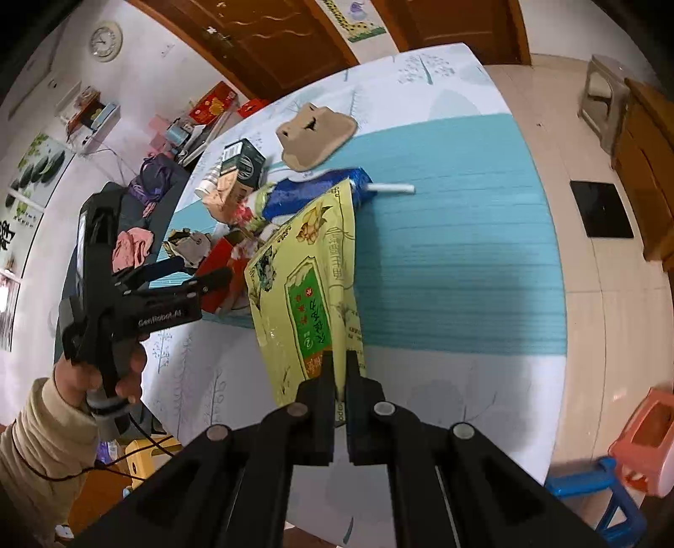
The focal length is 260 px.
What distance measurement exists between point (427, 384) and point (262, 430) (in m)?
0.122

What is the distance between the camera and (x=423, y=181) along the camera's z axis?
0.205m

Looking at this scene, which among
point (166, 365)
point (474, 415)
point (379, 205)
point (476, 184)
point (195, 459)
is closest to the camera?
point (195, 459)

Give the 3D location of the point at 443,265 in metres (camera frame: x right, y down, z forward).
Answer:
(0.077, -0.018, 0.175)

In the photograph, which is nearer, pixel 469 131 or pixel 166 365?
pixel 469 131

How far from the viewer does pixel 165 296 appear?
0.153m

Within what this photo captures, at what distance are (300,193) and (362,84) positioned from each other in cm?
27.0

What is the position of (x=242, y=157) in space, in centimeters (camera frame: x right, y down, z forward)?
(-11.5, -16.3, 27.2)

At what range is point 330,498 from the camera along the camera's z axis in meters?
0.156

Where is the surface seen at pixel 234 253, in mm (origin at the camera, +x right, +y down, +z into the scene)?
(-89, -32, 212)

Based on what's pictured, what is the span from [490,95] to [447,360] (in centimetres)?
29.1

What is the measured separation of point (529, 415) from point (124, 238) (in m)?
2.041

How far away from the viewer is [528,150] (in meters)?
0.160

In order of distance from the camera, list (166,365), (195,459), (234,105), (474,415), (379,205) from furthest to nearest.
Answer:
(234,105) > (166,365) > (379,205) > (474,415) > (195,459)

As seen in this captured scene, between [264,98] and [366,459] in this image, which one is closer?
[366,459]

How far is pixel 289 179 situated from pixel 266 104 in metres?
1.951

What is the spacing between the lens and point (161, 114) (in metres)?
1.558

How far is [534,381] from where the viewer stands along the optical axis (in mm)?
120

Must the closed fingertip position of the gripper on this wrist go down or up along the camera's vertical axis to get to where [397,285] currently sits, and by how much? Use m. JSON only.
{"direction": "up", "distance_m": 0.040}

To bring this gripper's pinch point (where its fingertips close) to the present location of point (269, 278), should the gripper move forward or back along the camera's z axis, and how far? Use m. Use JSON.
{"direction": "forward", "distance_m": 0.040}

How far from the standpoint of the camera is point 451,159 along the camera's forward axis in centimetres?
19.7

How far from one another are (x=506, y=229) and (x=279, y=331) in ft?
0.576

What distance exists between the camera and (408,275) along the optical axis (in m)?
0.187

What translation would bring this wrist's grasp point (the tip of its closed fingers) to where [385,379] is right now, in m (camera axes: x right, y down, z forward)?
(0.032, 0.025, 0.041)

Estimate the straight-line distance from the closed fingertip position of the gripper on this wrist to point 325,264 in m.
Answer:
0.050

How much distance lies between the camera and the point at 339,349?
0.361 feet

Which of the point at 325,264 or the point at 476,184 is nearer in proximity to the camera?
the point at 325,264
